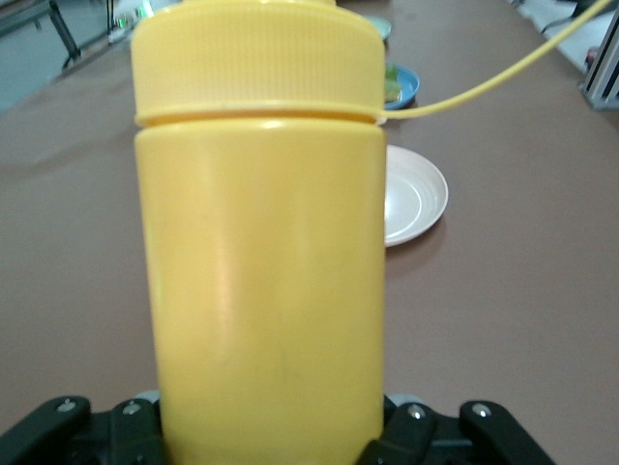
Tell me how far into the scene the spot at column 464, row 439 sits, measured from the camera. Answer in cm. 9.7
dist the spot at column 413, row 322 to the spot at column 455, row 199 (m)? 0.196
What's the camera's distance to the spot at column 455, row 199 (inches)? 18.8
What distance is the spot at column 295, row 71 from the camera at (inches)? 2.7
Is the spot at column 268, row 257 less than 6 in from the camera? Yep
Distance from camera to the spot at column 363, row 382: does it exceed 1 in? Yep
